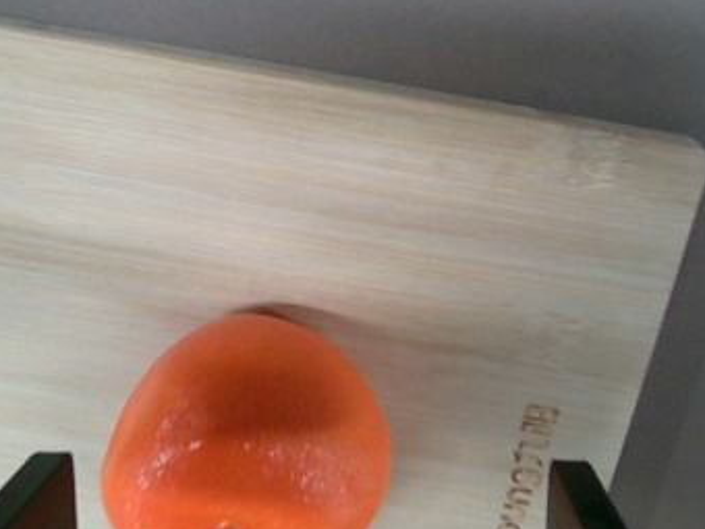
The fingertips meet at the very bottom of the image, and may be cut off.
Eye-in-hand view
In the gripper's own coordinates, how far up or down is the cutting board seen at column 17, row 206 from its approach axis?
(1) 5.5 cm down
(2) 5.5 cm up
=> 2
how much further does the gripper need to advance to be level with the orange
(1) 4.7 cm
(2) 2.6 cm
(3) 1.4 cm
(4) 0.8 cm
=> 2
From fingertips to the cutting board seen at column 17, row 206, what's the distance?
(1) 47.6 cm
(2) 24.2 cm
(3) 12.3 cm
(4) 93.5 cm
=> 3
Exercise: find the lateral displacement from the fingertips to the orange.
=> 1.7 cm left
